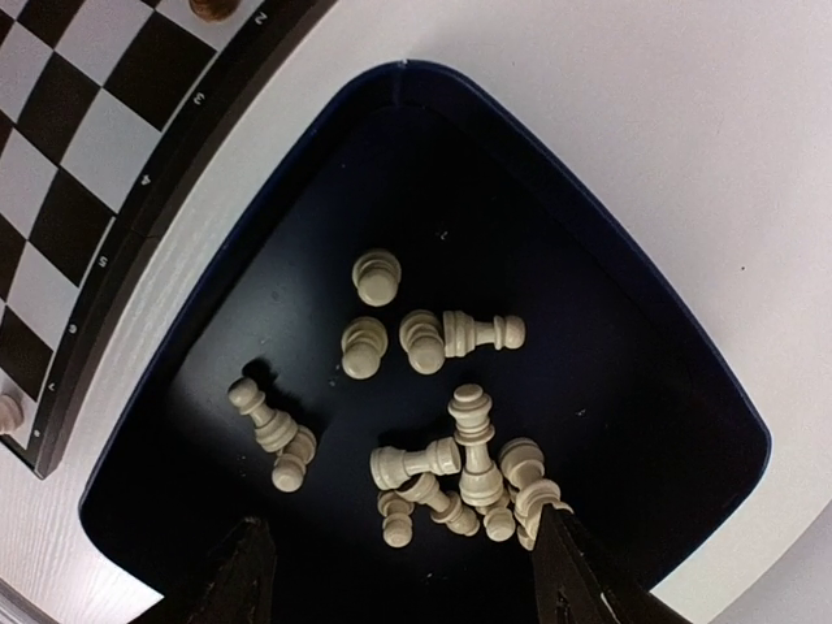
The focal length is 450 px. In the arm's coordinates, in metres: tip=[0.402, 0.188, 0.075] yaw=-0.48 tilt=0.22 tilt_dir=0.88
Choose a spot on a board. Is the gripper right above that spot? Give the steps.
Board: at (78, 143)
Going straight down, the gripper lands at: (393, 403)
Error right in the picture: about -0.109 m
Error up in the picture: about 0.102 m
Picture right, in the arm's axes = (cos(yaw), sin(yaw)) = (cos(-0.48), sin(-0.48)) = (0.887, -0.462)
Picture up, in the arm's axes = (-sin(yaw), cos(yaw)) = (0.462, 0.887)
Move = error right * picture right + error up * picture up = -0.109 * (0.887, -0.462) + 0.102 * (0.462, 0.887) = (-0.050, 0.141) m
New position = tip + move = (0.402, 0.188) + (-0.050, 0.141) = (0.352, 0.329) m
Length of the move = sqrt((-0.050)^2 + 0.141^2) = 0.150 m
Lined up (within 0.02 m)? 0.150 >= 0.02, so no
